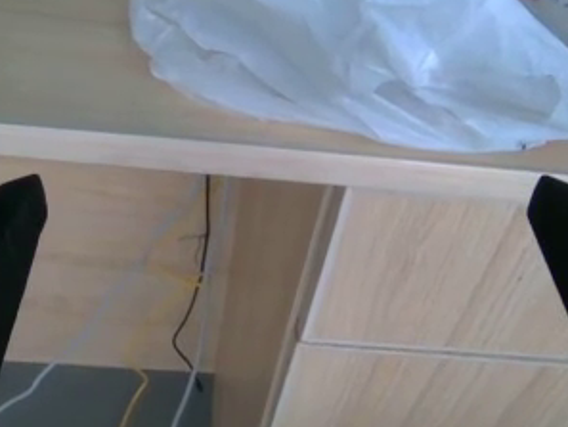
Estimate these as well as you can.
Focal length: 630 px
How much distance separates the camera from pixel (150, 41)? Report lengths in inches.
13.1
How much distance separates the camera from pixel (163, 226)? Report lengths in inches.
37.6
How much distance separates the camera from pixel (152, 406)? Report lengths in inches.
45.3
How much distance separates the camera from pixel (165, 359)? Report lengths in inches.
46.7
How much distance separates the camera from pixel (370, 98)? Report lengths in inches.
11.1
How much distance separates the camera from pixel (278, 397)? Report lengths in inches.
17.9
